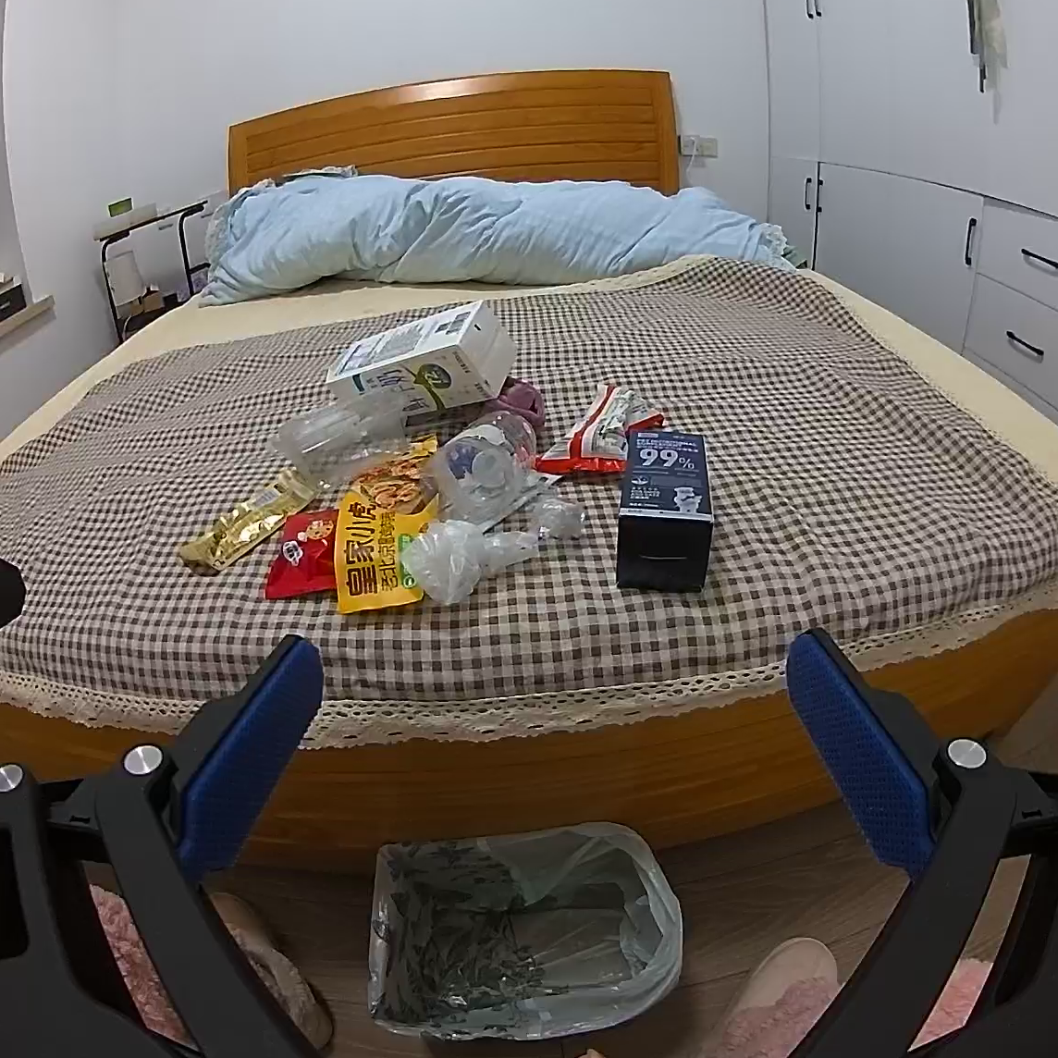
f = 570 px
Operator: Planning a pinch grasp: is the dark box at 664,525 narrower than the 0.12 metres finger gap?
Robot: yes
Operator: Which lies at the greater depth: the white carton at 449,359 or the dark box at 664,525?
Robot: the white carton
Operator: Depth check: which is nearer the camera, the yellow packet at 372,534 or the light blue duvet?
Robot: the yellow packet
